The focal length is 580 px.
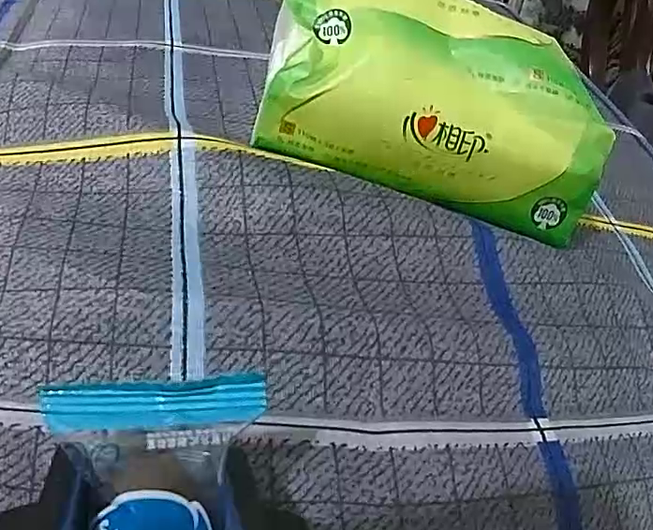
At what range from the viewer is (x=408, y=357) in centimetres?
16.3

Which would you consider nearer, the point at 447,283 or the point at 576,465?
the point at 576,465

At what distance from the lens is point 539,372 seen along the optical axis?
0.568 feet

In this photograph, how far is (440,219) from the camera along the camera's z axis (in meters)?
0.208

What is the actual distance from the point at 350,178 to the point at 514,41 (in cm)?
8.7

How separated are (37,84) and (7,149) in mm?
43

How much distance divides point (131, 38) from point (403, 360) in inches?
8.65

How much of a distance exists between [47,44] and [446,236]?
214 millimetres

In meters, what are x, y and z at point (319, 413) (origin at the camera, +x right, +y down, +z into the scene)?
(-0.001, 0.037, 0.143)

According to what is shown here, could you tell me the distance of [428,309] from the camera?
17.7 cm

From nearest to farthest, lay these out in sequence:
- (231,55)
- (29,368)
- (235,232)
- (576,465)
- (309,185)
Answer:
(29,368) → (576,465) → (235,232) → (309,185) → (231,55)

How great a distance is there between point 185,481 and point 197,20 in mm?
282

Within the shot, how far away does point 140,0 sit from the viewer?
32.1 centimetres

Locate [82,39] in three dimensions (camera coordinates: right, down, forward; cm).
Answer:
(-11.9, -12.1, 26.5)

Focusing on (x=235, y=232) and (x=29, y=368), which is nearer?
(x=29, y=368)

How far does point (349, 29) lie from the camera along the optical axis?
198 millimetres

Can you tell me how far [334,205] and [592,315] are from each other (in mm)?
106

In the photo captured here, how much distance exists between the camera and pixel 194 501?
9.5 centimetres

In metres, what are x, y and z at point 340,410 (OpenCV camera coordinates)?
(0.005, 0.037, 0.145)

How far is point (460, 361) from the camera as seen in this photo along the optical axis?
0.547ft

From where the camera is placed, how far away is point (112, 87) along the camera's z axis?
0.234 meters

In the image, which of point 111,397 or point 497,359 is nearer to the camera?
point 111,397

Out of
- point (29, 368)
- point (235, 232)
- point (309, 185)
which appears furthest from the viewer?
point (309, 185)
